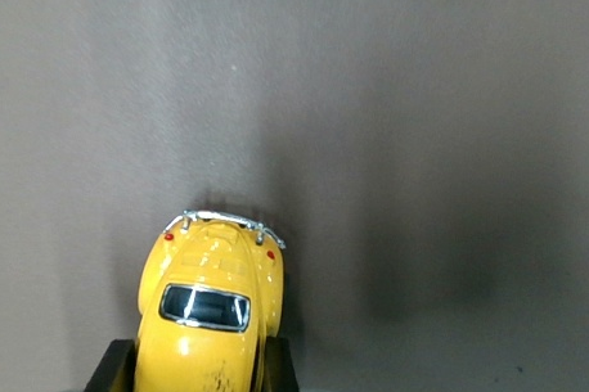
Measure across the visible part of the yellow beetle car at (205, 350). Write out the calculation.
Real span: about 3.7 cm
Edge pixels: (137, 341), (262, 358)
Apparent span = sqrt((262 - 137)^2 + (358 - 341)^2) = 126 px
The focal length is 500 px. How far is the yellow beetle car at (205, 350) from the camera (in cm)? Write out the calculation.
Depth = focal length * real span / apparent span = 500 * 3.7 / 126 = 14.7 cm
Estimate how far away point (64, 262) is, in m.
0.19
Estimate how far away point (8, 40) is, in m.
0.18
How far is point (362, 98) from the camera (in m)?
0.17
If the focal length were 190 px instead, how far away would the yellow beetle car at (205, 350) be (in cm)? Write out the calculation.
Depth = focal length * real span / apparent span = 190 * 3.7 / 126 = 5.6 cm
